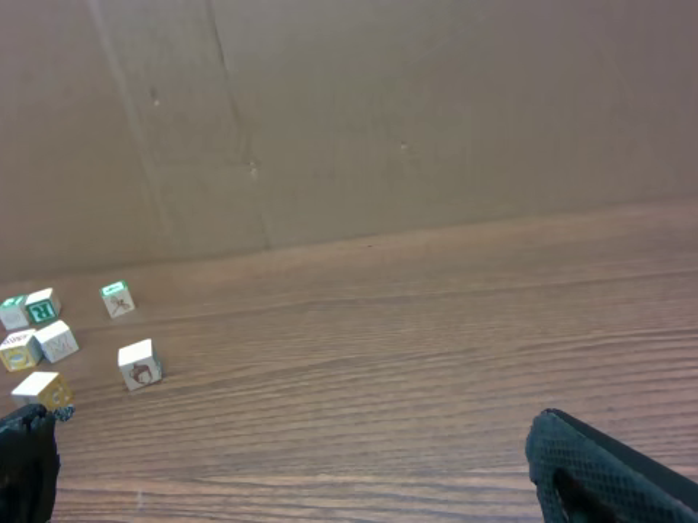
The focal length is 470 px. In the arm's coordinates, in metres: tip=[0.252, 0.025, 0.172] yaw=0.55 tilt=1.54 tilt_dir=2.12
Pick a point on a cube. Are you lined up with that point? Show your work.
Cube: at (138, 362)
Where the gripper would land, going straight down: below the picture
Offset right in the picture: about -0.182 m
Offset up in the picture: about 0.264 m
Picture right, in the arm's axes = (cos(yaw), sin(yaw)) = (cos(0.55), sin(0.55)) = (0.853, 0.523)
Picture up, in the arm's axes = (-sin(yaw), cos(yaw)) = (-0.523, 0.853)
Move = offset right * picture right + offset up * picture up = -0.182 * (0.853, 0.523) + 0.264 * (-0.523, 0.853) = (-0.293, 0.130) m
New position = tip + move = (0.252, 0.025) + (-0.293, 0.130) = (-0.041, 0.155) m
Distance to move = sqrt((-0.293)^2 + 0.130^2) = 0.321 m
Lined up (within 0.02 m)? 0.321 >= 0.02, so no
